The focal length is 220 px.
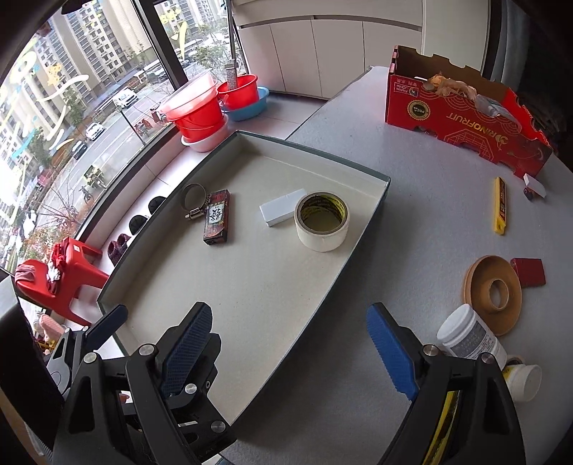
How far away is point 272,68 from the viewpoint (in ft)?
3.69

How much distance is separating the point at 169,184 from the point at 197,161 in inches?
8.57

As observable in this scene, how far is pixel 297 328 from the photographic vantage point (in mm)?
173

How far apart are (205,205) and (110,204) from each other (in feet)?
4.21

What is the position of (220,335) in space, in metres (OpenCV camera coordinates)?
(-0.061, 0.081, 0.179)

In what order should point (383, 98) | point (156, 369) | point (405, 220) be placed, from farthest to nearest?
point (383, 98)
point (405, 220)
point (156, 369)

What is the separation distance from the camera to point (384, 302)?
0.569 ft

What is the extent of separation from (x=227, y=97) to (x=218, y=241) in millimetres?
1312

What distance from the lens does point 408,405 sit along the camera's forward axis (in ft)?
0.42

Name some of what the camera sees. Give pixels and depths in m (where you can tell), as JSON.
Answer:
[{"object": "white jar", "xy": [470, 338]}, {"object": "small white cup", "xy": [523, 381]}, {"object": "tan ring", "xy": [492, 294]}, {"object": "red card", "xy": [528, 271]}, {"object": "bench", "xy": [411, 186], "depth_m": 0.221}, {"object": "yellow cutter", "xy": [499, 205]}]

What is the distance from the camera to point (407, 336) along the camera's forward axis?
0.08 meters

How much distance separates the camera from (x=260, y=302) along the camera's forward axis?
187mm

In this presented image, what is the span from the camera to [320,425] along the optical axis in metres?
0.14

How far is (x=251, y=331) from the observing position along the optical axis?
177 millimetres

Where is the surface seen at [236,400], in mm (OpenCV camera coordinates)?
(-46, 134, 152)

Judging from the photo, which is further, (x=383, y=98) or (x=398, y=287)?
(x=383, y=98)

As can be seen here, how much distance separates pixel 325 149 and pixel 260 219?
0.13 m

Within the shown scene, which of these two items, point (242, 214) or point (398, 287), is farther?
point (242, 214)
